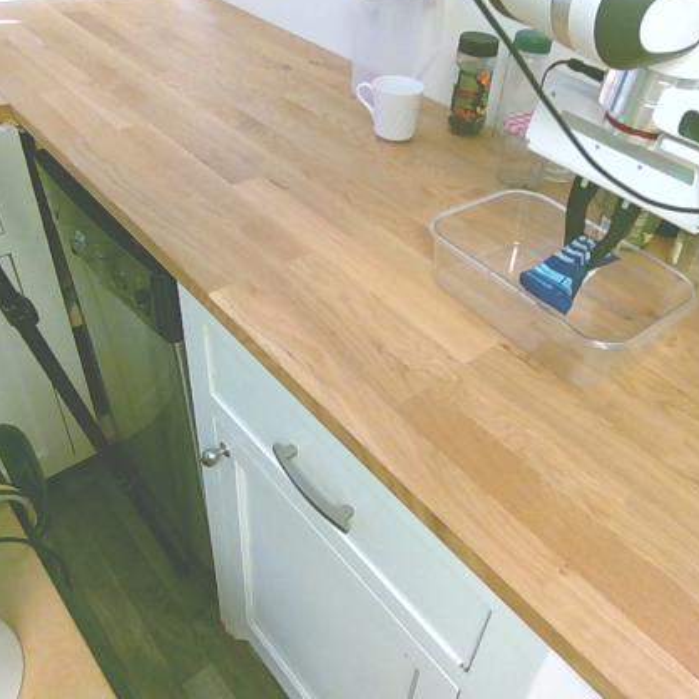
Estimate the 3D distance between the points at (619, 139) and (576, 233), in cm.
11.0
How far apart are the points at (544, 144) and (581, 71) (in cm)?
7.6
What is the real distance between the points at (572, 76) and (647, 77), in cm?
9.8
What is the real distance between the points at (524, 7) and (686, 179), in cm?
20.5
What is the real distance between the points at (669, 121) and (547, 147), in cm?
13.2
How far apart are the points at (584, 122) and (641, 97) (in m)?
0.078
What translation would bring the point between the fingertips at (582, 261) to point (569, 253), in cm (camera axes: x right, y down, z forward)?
-1.6, -0.9, -0.6
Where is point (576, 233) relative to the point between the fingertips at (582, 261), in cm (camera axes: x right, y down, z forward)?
-1.3, -2.8, -2.1
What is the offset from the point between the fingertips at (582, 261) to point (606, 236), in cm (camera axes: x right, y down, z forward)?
1.1, -2.3, -4.3
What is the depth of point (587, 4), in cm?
44.8
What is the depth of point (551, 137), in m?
0.640
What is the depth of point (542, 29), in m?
0.512
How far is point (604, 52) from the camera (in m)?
0.463
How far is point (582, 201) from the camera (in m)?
0.651
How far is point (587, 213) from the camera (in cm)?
65.8
